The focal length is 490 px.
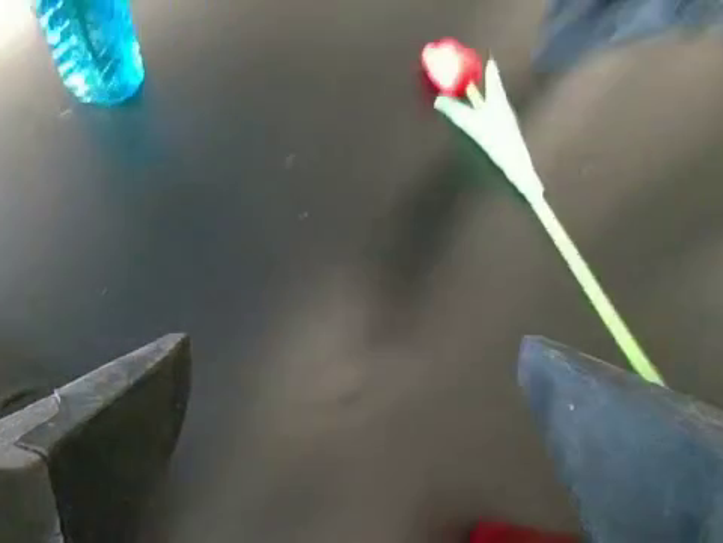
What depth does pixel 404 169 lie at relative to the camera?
368mm

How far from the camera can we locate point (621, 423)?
80 mm

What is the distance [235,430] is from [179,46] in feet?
0.929

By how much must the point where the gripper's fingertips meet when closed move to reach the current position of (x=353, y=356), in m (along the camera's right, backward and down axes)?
(-0.006, -0.201, 0.034)

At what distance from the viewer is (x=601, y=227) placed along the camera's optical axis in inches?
15.49

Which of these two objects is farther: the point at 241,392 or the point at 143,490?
the point at 241,392

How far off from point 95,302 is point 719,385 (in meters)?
0.428

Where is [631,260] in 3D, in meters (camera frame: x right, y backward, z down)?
(0.204, -0.389, -0.008)

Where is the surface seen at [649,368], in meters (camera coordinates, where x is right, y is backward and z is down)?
(0.201, -0.360, 0.068)

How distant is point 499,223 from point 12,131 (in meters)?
0.345

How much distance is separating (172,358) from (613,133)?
0.443 meters

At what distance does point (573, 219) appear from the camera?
15.33 inches

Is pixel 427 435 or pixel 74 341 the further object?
pixel 427 435

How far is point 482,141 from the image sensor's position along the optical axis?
1.294 feet

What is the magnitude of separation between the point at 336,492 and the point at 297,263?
0.143m

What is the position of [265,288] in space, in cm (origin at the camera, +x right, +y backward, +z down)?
(-6.2, -31.1, 1.1)

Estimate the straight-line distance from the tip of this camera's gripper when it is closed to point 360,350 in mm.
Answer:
205

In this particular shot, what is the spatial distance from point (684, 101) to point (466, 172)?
0.240 m

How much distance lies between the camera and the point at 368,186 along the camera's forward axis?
1.168ft

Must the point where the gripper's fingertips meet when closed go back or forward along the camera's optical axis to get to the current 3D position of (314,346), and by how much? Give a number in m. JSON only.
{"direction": "forward", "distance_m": 0.197}

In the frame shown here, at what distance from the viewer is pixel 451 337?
1.086 feet

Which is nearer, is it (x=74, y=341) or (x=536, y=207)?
(x=74, y=341)

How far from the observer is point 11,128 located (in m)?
0.305

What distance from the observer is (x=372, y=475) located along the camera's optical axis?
289 mm

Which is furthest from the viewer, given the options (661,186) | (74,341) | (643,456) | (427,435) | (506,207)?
(661,186)

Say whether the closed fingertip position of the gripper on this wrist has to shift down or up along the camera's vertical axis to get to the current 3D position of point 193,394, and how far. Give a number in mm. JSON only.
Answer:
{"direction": "down", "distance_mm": 52}

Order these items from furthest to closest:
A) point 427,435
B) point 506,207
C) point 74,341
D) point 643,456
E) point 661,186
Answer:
1. point 661,186
2. point 506,207
3. point 427,435
4. point 74,341
5. point 643,456
